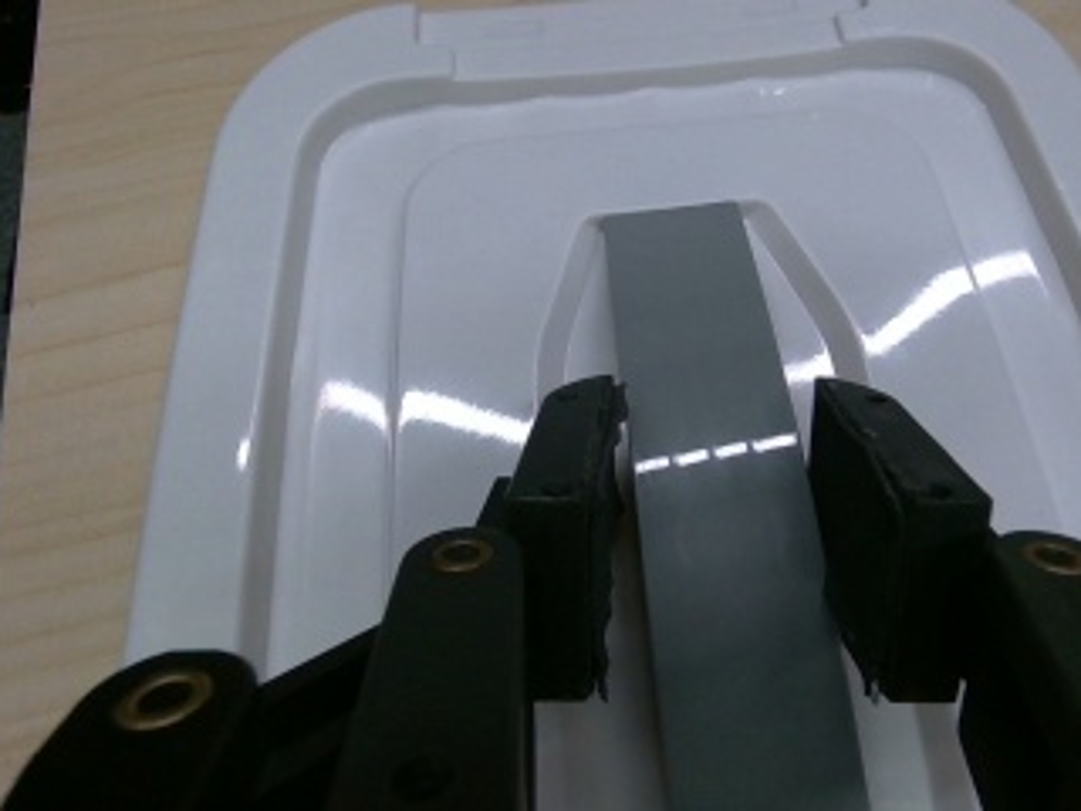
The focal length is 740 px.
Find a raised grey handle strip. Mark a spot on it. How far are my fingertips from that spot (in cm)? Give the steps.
Where the fingertips would meet: pixel (714, 454), depth ≈ 11.4 cm
Raised grey handle strip: pixel (700, 339), depth ≈ 10.4 cm
Ahead = object depth − fingertip depth = 10.4 − 11.4 = -1.0 cm
Right of the fingertips ≈ -0.3 cm
Down from the fingertips ≈ -1.7 cm
Total distance = √(ahead² + right² + down²) = √((-1.0)² + (-0.3)² + (-1.7)²) = 2.0 cm
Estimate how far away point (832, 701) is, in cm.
8.4
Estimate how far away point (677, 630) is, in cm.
8.7
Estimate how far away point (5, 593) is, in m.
0.12
